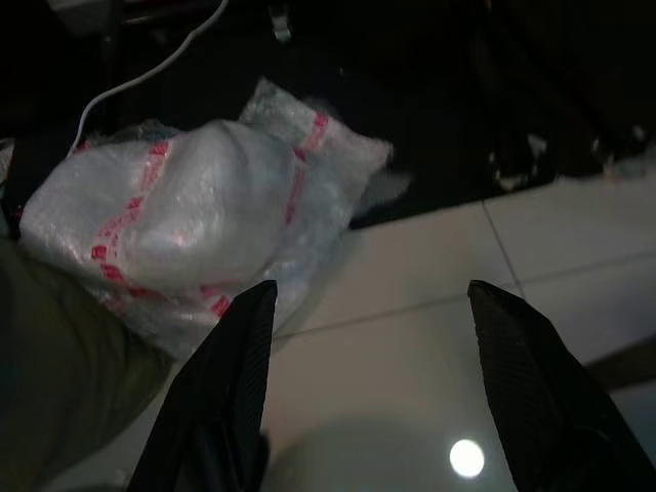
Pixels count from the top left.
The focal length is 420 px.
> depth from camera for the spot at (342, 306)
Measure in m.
approximately 0.741 m
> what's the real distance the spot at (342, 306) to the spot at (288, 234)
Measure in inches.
approximately 6.3 in
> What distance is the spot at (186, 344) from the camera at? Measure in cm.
approximately 79.2 cm
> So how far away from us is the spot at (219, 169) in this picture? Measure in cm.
approximately 63.1 cm
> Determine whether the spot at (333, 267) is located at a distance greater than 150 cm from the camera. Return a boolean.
false
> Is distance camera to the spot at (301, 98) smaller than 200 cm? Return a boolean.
true
